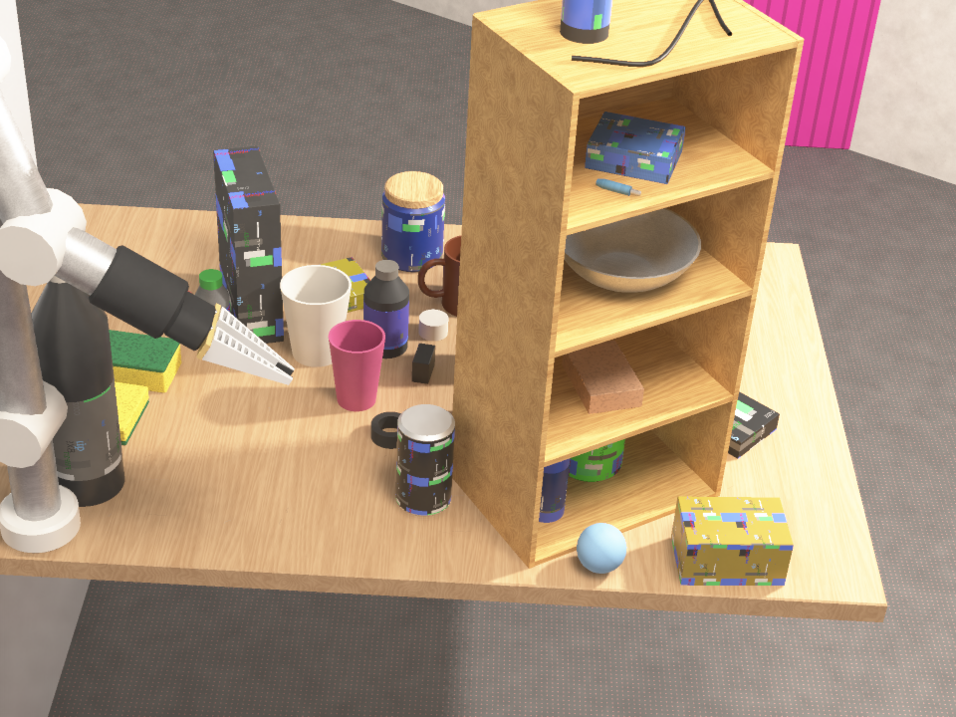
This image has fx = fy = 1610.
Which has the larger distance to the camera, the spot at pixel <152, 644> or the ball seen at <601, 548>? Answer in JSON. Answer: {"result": "spot at pixel <152, 644>"}
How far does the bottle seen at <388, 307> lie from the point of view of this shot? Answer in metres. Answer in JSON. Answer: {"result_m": 2.09}
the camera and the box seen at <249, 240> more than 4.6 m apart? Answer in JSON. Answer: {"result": false}
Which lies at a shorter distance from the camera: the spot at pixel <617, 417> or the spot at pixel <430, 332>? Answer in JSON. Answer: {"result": "spot at pixel <617, 417>"}
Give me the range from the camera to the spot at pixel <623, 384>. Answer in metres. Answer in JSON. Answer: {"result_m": 1.82}
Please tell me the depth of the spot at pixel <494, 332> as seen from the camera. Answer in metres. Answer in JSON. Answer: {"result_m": 1.75}
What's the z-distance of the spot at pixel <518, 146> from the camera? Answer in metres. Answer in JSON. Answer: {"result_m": 1.59}
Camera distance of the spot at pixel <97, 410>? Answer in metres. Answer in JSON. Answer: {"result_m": 1.81}
